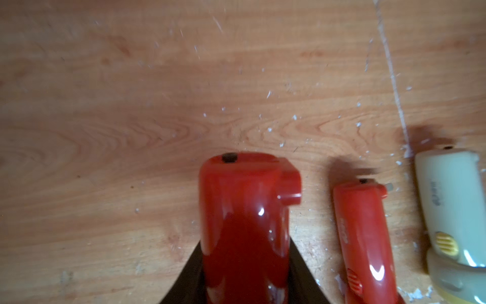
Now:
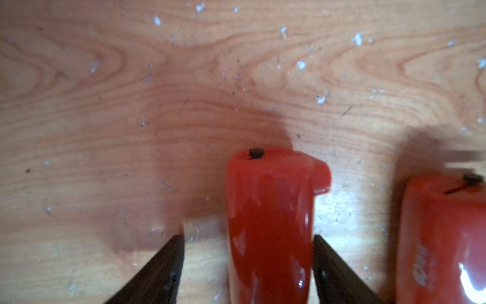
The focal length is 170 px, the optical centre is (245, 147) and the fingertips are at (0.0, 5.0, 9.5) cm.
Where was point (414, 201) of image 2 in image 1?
[336, 193]
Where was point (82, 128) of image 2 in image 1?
[164, 163]
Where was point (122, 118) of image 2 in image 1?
[184, 157]
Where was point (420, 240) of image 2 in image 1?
[342, 216]
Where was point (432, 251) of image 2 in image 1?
[345, 219]
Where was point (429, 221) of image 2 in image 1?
[342, 202]
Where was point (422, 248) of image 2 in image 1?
[342, 219]
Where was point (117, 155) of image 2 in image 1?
[179, 177]
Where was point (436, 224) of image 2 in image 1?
[345, 202]
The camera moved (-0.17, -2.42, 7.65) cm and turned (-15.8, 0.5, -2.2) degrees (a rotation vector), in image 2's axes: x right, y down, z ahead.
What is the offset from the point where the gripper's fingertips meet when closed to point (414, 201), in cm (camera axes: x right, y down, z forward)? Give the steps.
Same point in image 1: (336, 193)
Lens distortion: small
Corrected for the turn = (336, 193) rotated by (15.8, -0.5, 2.2) degrees = (330, 148)
Disparity in x = 330 − 414 = -84 px
Pixels from centre = 330 − 245 = 85 px
Depth = (focal length × move right − pixels from centre × move ahead) / disparity = (170 × (-0.17) − 85 × 7.65) / (-84) = (-28.9 − 650.25) / (-84) = -679.15 / (-84) = 8.1 cm
Right of the camera ≈ 8.0 cm
Down from the camera ≈ 2.4 cm
From the fingertips = (right, down, depth) − fingertips = (8.0, 2.4, 8.1) − (0.0, 5.0, 9.5) = (8.0, -2.6, -1.4) cm
If I closed now, would that point be between the fingertips? no
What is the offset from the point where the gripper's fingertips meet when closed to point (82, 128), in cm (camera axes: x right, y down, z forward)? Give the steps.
Same point in image 1: (164, 163)
Lens distortion: small
Corrected for the turn = (164, 163) rotated by (15.8, -0.5, 2.2) degrees = (161, 112)
Disparity in x = 161 − 82 = 79 px
Pixels from centre = 161 − 245 = -84 px
Depth = (focal length × move right − pixels from centre × move ahead) / disparity = (170 × (-0.17) − (-84) × 7.65) / 79 = (-28.9 − (-642.6)) / 79 = 613.7 / 79 = 7.8 cm
Right of the camera = (x − centre x) × depth / focal length = (82 − 245) × 7.8 / 170 = -7.5 cm
Down from the camera = (y − centre y) × depth / focal length = (128 − 147) × 7.8 / 170 = -0.9 cm
From the fingertips = (right, down, depth) − fingertips = (-7.5, -0.9, 7.8) − (0.0, 5.0, 9.5) = (-7.5, -5.9, -1.7) cm
If I closed now, would that point be between the fingertips? no
